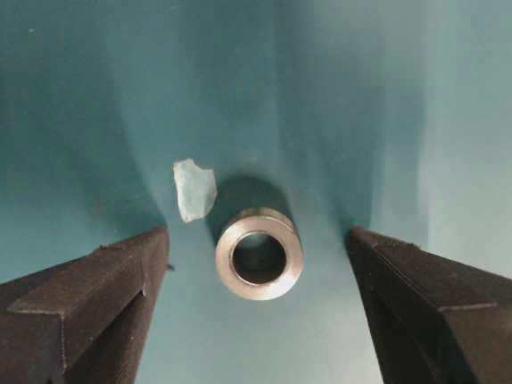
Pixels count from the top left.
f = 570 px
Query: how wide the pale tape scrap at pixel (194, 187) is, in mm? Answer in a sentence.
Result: The breadth of the pale tape scrap at pixel (194, 187) is about 12 millimeters.
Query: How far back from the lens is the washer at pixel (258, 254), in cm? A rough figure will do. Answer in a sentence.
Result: From the lens, the washer at pixel (258, 254) is about 17 centimeters away.
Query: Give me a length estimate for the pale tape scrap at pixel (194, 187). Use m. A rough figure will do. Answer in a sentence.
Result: Tip to tip, the pale tape scrap at pixel (194, 187) measures about 0.02 meters.
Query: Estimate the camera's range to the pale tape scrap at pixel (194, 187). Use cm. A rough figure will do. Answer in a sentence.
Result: The z-distance from the camera to the pale tape scrap at pixel (194, 187) is 17 centimeters.
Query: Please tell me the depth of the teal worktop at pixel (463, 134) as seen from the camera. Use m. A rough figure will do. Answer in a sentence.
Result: The teal worktop at pixel (463, 134) lies at roughly 0.17 meters from the camera.
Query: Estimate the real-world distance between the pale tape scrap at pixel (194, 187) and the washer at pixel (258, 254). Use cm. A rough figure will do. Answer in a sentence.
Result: The pale tape scrap at pixel (194, 187) and the washer at pixel (258, 254) sit about 3 centimeters from each other.
